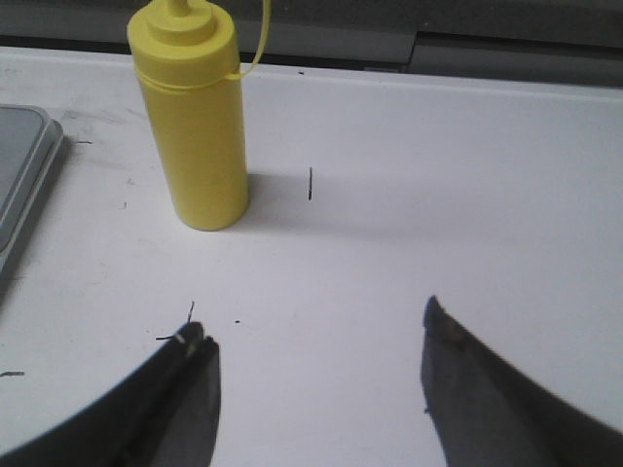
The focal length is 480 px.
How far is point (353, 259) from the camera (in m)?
0.39
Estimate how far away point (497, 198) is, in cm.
43.3
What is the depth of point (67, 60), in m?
0.50
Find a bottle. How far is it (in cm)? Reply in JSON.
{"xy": [182, 39], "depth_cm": 26.1}
